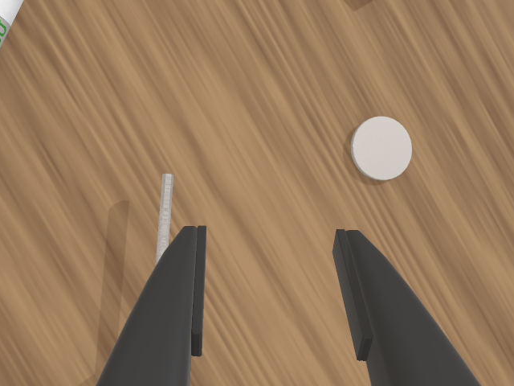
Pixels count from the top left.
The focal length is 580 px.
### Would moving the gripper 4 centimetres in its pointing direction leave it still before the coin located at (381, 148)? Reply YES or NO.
YES

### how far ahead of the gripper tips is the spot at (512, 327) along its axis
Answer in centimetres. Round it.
6

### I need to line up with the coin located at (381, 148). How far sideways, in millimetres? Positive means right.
+45

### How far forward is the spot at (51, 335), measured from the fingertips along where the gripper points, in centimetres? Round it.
4

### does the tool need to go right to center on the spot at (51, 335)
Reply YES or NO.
NO

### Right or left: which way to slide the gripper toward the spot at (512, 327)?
right

